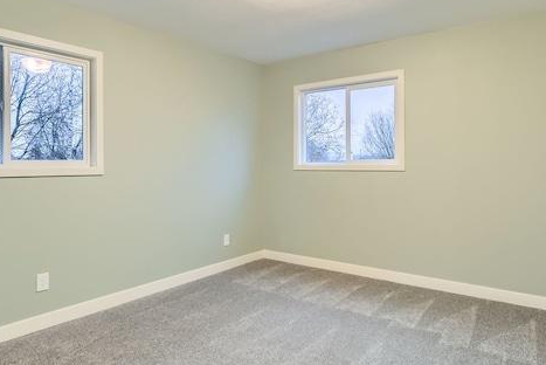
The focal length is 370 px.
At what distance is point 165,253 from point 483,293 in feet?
9.29

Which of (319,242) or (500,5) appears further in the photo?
(319,242)

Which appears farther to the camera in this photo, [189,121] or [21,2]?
[189,121]

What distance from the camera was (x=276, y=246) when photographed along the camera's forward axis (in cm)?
448

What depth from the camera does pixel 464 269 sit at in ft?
10.5

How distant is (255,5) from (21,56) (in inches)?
66.5

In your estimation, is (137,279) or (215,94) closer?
(137,279)

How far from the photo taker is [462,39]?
10.3ft

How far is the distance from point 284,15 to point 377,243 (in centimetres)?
230

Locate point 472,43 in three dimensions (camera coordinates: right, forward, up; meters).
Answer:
(1.71, 3.09, 1.19)

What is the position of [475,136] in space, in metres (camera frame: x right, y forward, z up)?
(1.74, 3.11, 0.40)

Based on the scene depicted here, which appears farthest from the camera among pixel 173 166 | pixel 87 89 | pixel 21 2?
pixel 173 166

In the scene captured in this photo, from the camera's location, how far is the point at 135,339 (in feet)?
8.03

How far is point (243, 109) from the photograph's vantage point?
4278mm

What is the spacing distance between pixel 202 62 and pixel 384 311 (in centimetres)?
289

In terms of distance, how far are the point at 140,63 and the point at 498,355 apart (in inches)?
134

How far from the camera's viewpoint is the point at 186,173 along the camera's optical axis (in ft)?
12.0

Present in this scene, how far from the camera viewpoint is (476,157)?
3.11 meters

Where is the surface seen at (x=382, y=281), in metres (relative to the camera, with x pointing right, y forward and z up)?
(1.09, 3.61, -0.97)

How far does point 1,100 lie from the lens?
2525 mm

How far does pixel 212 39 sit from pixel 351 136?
1.72 metres

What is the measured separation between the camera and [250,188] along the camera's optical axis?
14.4 ft

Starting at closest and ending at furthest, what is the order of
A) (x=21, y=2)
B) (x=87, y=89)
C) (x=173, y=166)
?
(x=21, y=2), (x=87, y=89), (x=173, y=166)
